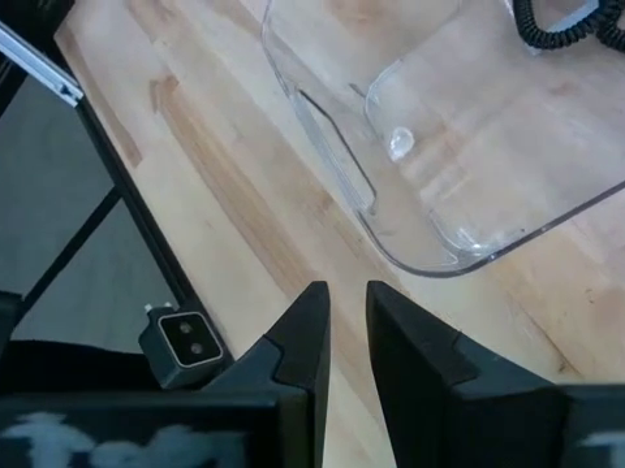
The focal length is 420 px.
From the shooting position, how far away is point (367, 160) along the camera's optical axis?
29.5cm

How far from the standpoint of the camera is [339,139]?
0.307m

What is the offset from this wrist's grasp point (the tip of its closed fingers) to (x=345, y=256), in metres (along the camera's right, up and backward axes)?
(0.012, 0.003, -0.186)

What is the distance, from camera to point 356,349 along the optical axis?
0.930ft

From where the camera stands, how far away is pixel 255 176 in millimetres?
338

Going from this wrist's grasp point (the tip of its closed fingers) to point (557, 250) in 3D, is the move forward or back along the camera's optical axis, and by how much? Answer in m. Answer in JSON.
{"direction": "forward", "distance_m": 0.126}

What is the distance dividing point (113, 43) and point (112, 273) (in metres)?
1.405

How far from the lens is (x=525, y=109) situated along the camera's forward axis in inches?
9.89

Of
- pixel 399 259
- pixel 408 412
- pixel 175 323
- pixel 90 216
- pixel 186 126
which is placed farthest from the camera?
pixel 90 216

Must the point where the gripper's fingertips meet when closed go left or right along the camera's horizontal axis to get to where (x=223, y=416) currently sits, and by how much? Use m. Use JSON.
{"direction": "left", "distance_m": 0.018}

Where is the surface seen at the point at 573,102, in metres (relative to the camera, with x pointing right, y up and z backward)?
(0.149, 0.075, -0.240)

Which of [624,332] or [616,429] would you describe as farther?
[624,332]

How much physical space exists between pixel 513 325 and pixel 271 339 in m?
0.211

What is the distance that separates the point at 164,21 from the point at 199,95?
0.328 ft

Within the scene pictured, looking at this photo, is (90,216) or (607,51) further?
(90,216)

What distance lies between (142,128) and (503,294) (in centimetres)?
34.5

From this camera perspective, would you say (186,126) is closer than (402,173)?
No

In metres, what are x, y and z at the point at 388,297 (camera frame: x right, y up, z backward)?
(0.017, -0.014, -0.094)

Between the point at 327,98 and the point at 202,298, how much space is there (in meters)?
0.187

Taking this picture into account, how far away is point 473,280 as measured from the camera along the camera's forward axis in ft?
0.835

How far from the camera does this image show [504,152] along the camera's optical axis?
0.254 metres

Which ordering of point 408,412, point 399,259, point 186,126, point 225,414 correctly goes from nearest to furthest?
point 225,414, point 408,412, point 399,259, point 186,126

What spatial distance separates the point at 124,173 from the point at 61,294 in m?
1.693

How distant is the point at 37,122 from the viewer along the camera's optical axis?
2.060 meters

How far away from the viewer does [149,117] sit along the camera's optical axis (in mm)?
404

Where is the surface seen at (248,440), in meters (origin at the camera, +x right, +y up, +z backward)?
(-0.005, -0.018, -0.036)

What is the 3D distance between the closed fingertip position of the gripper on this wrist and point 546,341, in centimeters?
17.6
